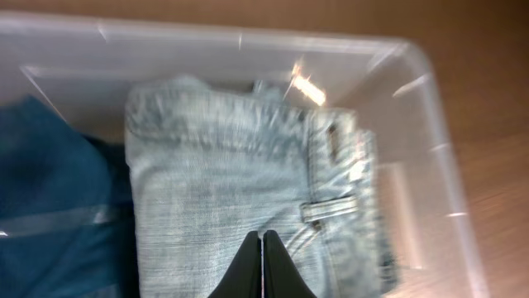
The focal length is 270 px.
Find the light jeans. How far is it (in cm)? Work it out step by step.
Position in the image: (249, 164)
Edges: (133, 188), (373, 188)
Apparent size = 373 − 133 = 240 px
Actual size ≈ 18.1 cm
Distance = focal length × actual size / apparent size = 270 × 18.1 / 240 = 20.4 cm
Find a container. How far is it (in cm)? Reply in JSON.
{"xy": [76, 59], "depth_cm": 18.3}
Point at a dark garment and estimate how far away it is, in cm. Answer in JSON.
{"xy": [69, 240], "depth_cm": 18.0}
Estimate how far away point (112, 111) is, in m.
0.24
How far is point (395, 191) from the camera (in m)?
0.24
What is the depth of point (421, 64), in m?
0.40
